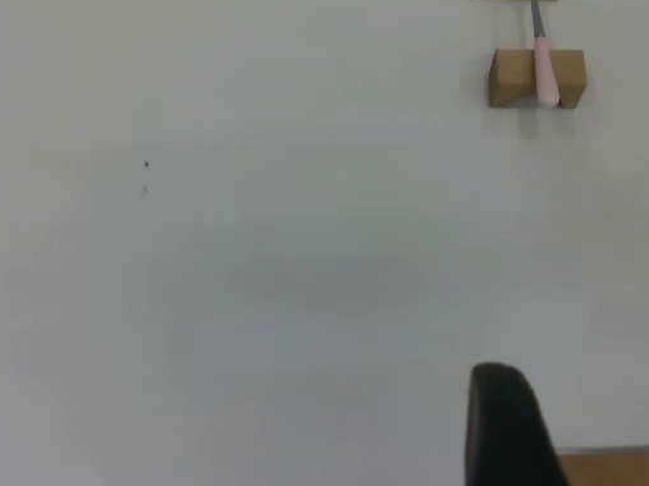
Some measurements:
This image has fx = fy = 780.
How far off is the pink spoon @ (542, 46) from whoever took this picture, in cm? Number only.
53.6
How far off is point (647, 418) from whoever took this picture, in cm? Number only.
46.3
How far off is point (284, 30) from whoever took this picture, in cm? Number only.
59.4
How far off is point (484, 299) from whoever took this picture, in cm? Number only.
49.7
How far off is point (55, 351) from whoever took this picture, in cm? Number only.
49.0
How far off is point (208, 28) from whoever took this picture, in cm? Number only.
59.7
